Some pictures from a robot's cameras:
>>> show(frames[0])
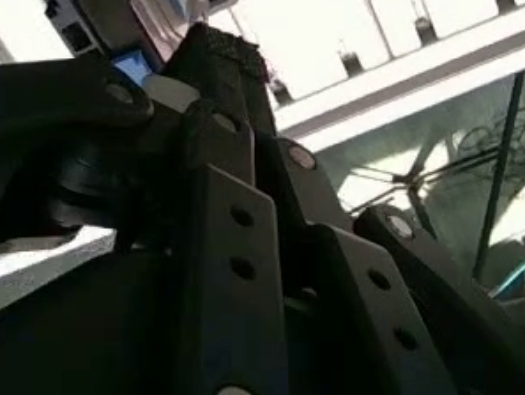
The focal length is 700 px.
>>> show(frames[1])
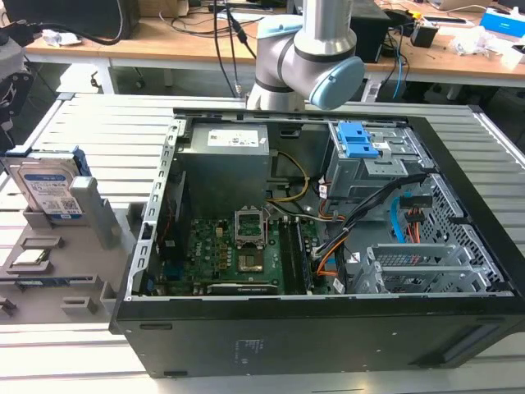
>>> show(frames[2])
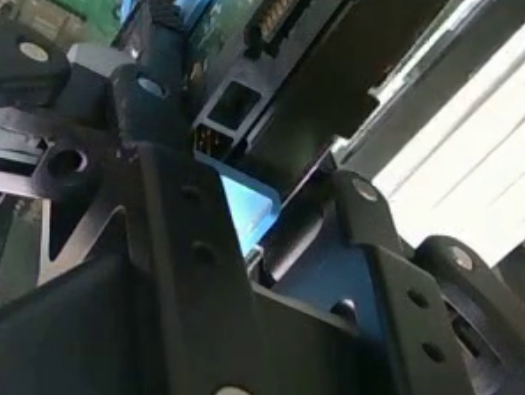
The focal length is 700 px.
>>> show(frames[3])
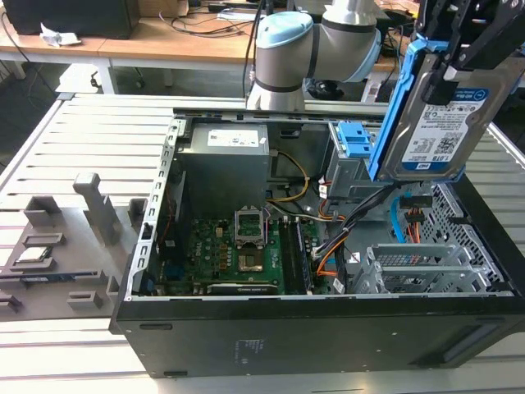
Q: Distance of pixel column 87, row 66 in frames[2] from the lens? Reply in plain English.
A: Close to 119 millimeters.
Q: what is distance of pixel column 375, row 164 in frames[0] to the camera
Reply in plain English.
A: 1475 millimeters or so.
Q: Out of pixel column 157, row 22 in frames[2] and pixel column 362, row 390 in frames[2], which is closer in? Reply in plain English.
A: The closer one is pixel column 362, row 390 in frames[2].
